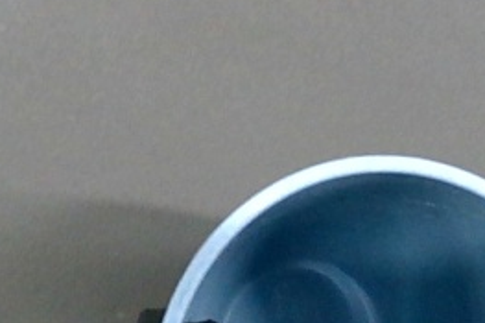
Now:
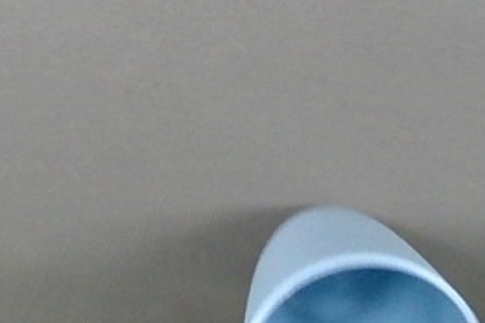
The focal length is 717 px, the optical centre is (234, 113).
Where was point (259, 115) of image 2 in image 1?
[195, 85]
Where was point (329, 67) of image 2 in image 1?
[293, 12]
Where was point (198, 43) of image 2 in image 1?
out of view
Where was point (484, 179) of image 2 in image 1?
out of view
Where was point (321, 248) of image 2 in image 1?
moved
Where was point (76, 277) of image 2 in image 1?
out of view
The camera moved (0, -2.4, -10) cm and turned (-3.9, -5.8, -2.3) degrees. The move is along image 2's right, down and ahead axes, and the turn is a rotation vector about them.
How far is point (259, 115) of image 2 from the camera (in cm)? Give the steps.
Same point in image 1: (195, 85)
Lens distortion: small
Corrected for the turn = (195, 85) rotated by (3.9, 5.8, 2.3) degrees = (270, 36)
Shift in y = 36 - 115 = -79 px
Pixels from centre = 36 - 113 = -77 px
Depth = (focal length * move down - pixels from centre * move ahead) / shift = (717 * (-2.4) - (-77) * (-10)) / (-79) = (-1720.8 - 770) / (-79) = -2490.8 / (-79) = 31.5 cm
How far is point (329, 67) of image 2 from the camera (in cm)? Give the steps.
Same point in image 1: (293, 12)
Lens distortion: small
Corrected for the turn = (293, 12) rotated by (3.9, 5.8, 2.3) degrees = (373, -36)
Shift in y = -36 - 67 = -103 px
Pixels from centre = -36 - 113 = -149 px
Depth = (focal length * move down - pixels from centre * move ahead) / shift = (717 * (-2.4) - (-149) * (-10)) / (-103) = (-1720.8 - 1490) / (-103) = -3210.8 / (-103) = 31.2 cm
